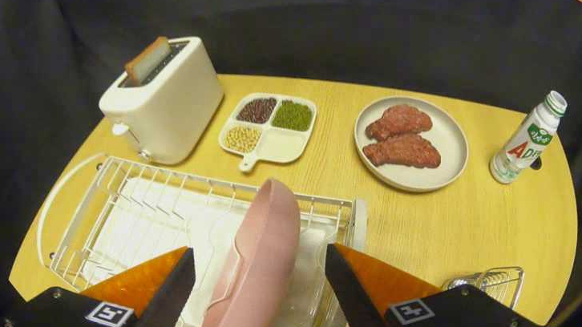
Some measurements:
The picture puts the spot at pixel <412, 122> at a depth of 17.1 inches.
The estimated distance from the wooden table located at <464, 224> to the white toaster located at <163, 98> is 19.9 inches.
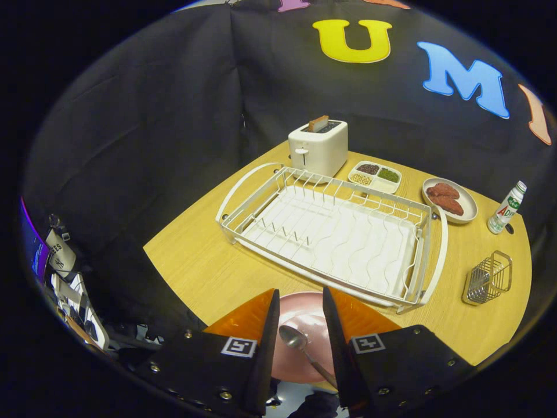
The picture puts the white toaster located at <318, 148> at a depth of 18.6 inches.
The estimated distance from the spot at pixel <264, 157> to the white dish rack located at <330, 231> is 21.1 inches.
